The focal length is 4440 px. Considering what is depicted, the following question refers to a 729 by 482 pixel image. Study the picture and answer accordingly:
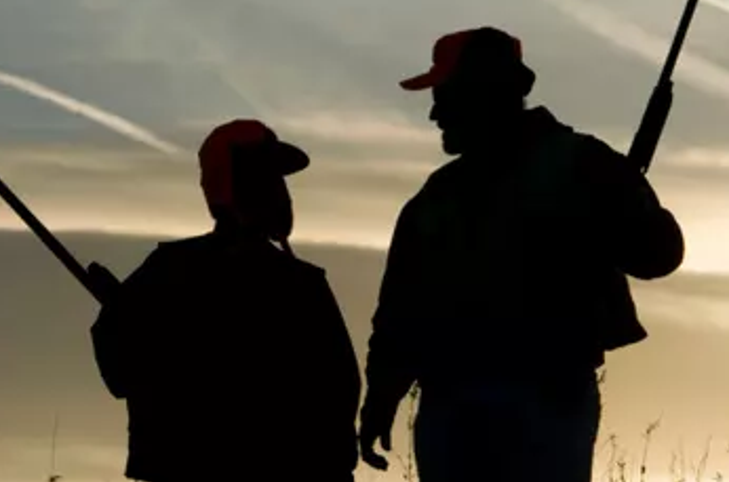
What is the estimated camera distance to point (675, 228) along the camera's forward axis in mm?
14501

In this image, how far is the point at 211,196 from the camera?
15456 mm

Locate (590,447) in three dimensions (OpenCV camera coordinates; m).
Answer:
(0.75, 0.69, 14.77)

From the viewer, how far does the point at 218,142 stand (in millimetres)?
15474

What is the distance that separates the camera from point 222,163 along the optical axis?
1537 centimetres

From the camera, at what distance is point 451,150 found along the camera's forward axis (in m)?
15.3

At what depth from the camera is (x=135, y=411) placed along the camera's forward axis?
1562 centimetres

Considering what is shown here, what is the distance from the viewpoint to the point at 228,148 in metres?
15.4

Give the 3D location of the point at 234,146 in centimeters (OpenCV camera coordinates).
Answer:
(-45, -33, 1542)

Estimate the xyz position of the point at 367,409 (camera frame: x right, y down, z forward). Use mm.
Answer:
(11, 599, 15772)

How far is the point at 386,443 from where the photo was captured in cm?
1588

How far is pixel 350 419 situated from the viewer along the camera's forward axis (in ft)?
52.1

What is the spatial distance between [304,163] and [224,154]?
1.42ft
